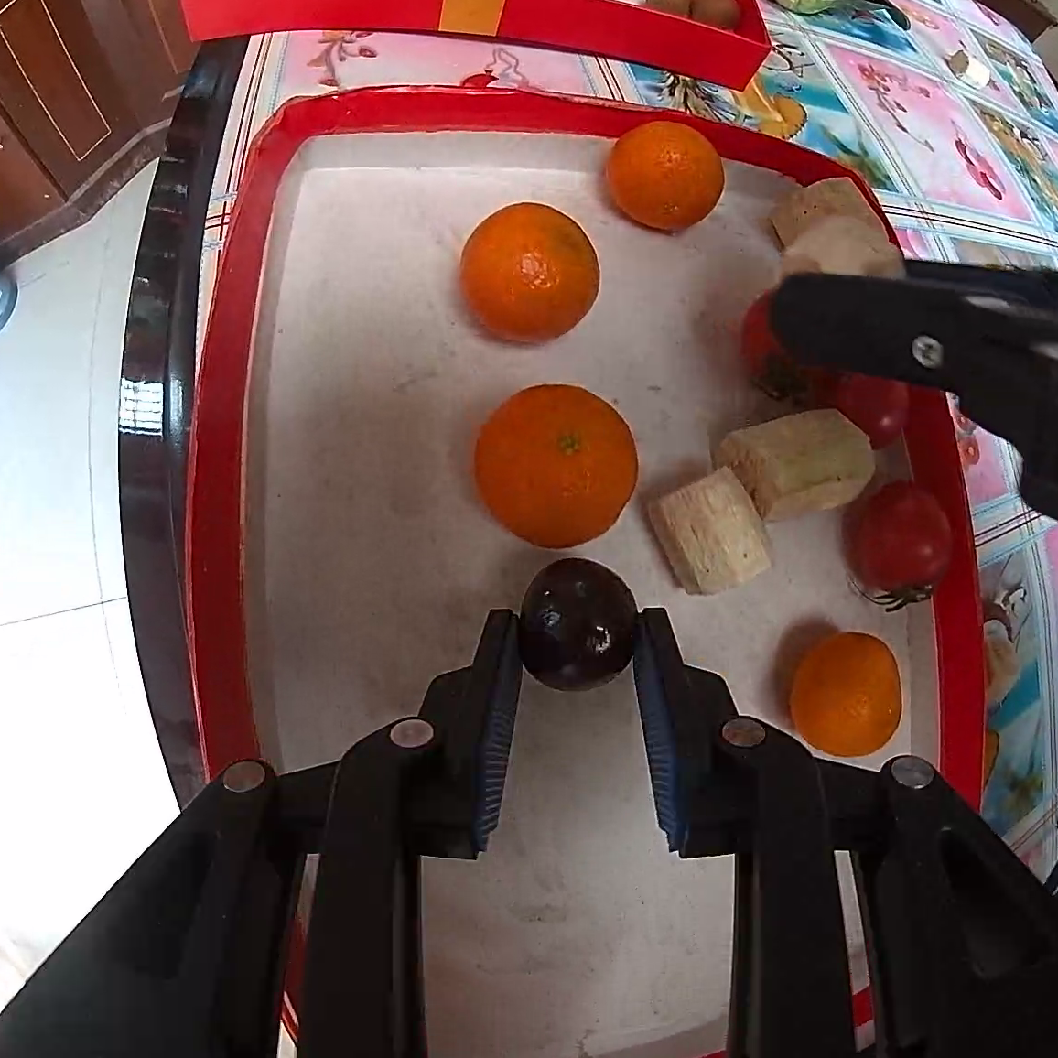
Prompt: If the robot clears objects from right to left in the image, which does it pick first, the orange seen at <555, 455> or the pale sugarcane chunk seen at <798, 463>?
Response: the pale sugarcane chunk

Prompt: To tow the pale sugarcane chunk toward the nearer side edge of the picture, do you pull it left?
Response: no

